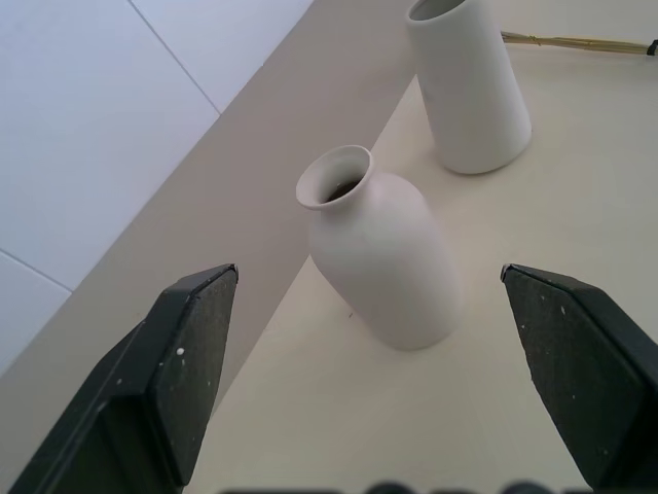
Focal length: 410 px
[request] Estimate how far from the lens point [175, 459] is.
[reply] ~6.6 centimeters
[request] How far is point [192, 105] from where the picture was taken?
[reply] ~73.0 centimeters
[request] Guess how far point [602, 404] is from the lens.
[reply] ~6.6 centimeters
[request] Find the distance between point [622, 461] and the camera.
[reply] ~6.3 centimeters
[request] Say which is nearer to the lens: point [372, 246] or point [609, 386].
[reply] point [609, 386]
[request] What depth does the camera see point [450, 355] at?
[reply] ~28.0 centimeters
